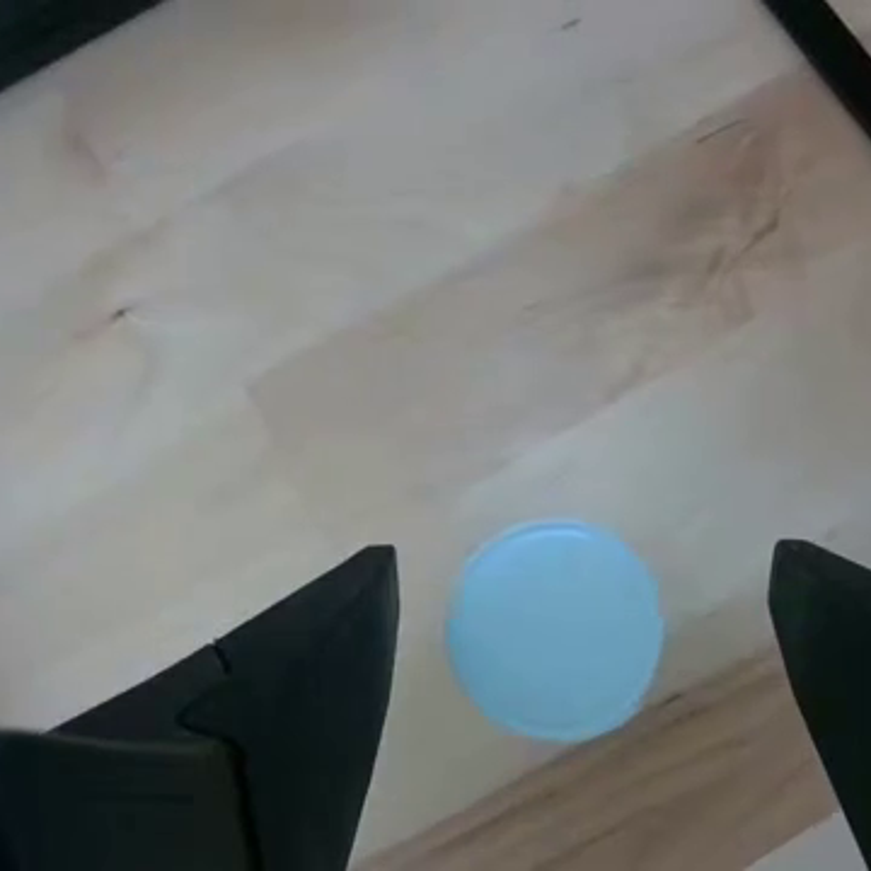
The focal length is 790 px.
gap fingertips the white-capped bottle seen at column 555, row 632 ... 19 millimeters
